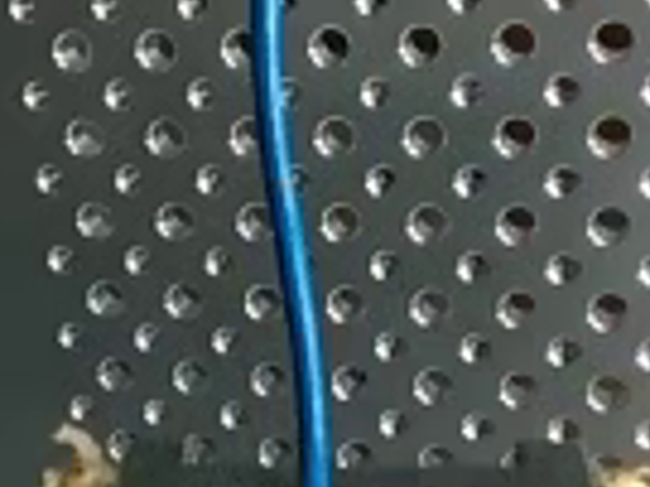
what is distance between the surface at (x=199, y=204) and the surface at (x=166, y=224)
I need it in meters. 0.011
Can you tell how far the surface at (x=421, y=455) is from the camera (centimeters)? 34.6
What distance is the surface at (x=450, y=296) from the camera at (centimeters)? 32.9
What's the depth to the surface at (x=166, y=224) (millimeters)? 342
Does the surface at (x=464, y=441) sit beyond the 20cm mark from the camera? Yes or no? Yes.
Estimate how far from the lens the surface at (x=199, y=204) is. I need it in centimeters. 33.6
